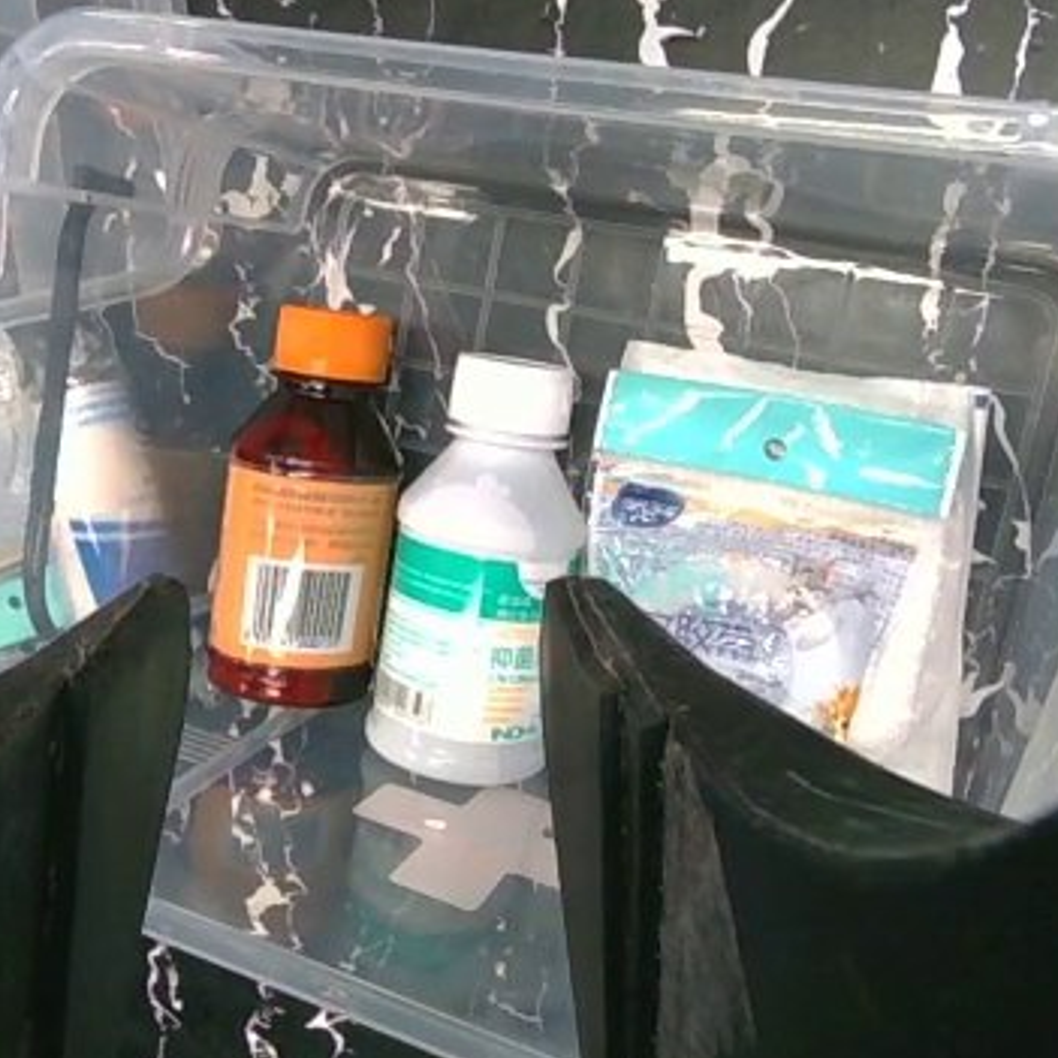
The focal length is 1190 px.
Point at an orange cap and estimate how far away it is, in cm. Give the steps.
Pixel: (321, 345)
Edges: (279, 338), (390, 351)
Size in the image = √((390 − 279)² + (351 − 338)²) = 112 px
Physical size ≈ 2.7 cm
Depth = focal length × physical size ÷ size in the image = 1190 × 2.7 ÷ 112 = 28.7 cm
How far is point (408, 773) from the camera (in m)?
0.282
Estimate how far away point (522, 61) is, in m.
0.178
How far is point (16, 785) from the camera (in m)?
0.081
